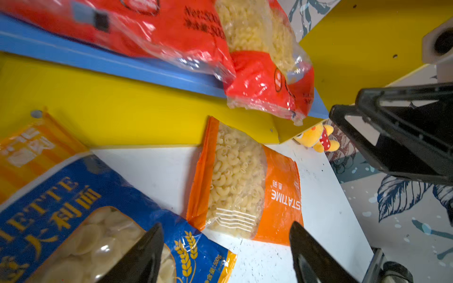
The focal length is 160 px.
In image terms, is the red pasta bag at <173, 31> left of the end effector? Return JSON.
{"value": true}
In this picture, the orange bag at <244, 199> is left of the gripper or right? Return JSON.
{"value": "right"}
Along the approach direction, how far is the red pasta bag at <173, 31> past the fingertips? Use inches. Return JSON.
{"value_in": 2.1}
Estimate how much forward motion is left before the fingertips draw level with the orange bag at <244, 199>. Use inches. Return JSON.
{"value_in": 4.9}
